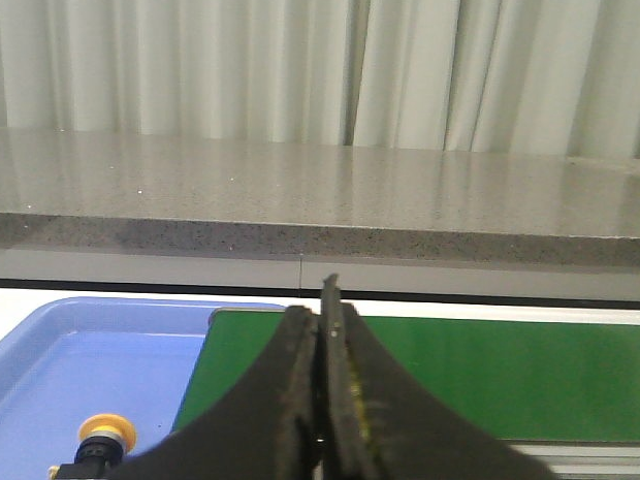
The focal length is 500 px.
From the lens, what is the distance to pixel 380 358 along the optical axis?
0.296 feet

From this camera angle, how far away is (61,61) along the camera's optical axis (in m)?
1.09

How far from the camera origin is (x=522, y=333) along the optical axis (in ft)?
1.41

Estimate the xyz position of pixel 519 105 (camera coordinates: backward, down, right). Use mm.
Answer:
(-1136, -302, 450)

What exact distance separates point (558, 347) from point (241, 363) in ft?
0.82

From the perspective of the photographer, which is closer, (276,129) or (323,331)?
(323,331)

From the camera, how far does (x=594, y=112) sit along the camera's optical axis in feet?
3.76

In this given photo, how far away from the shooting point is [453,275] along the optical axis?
2.084 feet

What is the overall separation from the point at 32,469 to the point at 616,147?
126.6cm

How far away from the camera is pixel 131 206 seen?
0.63m

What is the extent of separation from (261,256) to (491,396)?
33.7 centimetres

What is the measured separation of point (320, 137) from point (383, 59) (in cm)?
22.2

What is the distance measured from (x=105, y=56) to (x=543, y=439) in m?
1.10

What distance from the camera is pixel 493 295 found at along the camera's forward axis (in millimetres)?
648

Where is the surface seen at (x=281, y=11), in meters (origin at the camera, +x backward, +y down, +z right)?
(-1.040, -0.475, -0.081)

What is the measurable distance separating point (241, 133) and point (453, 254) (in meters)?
0.69

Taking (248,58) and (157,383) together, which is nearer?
(157,383)

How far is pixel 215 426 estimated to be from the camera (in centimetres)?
7.0

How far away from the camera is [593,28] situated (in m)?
1.07

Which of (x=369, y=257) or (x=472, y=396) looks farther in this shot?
(x=369, y=257)

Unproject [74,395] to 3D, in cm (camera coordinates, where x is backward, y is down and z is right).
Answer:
(-42.8, 12.9, -20.3)

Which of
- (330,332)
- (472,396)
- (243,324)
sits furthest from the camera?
(243,324)

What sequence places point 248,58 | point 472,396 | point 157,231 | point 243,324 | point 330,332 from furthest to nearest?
point 248,58 > point 157,231 > point 243,324 > point 472,396 > point 330,332
